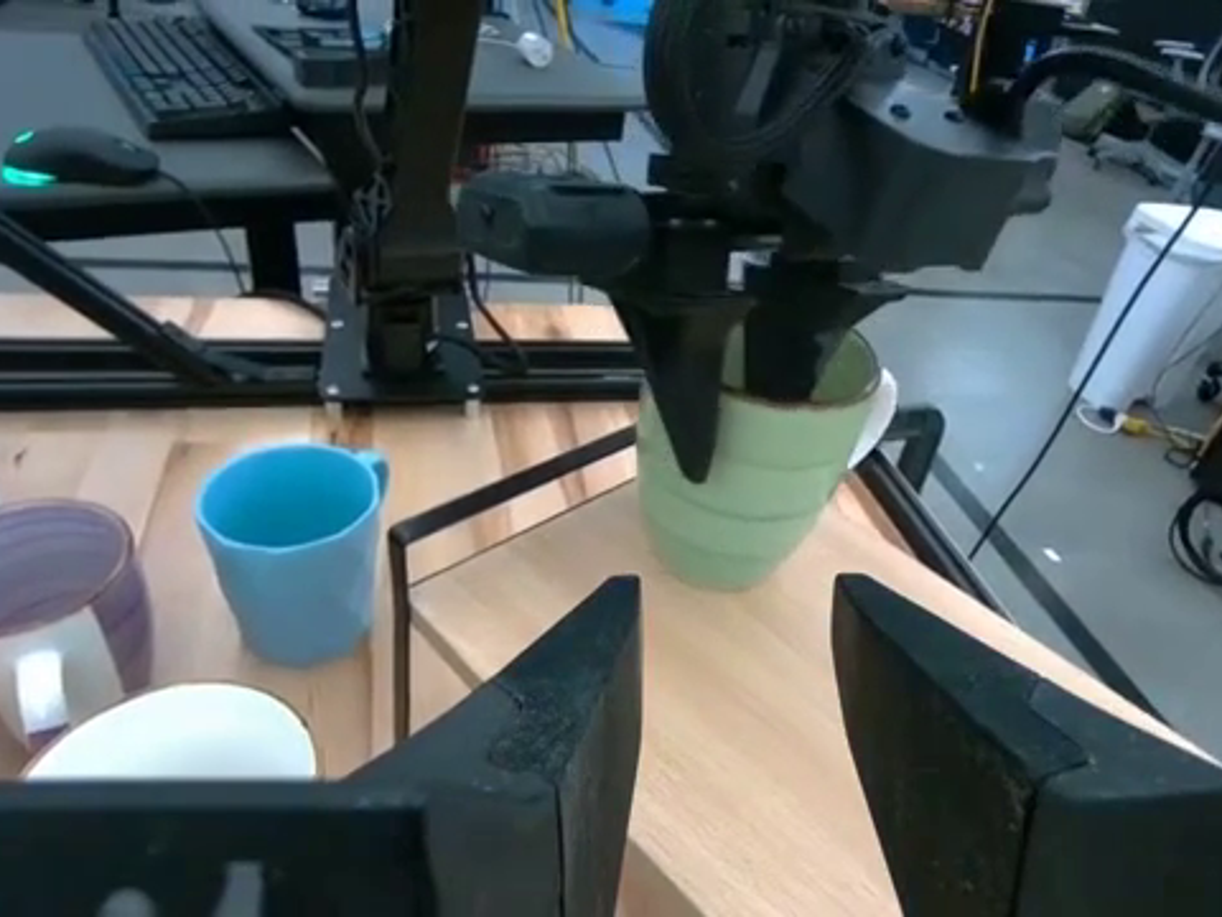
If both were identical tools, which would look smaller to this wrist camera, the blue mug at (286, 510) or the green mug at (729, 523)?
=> the blue mug
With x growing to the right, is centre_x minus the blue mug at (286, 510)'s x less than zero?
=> no
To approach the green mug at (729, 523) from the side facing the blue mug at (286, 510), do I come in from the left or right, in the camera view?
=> left
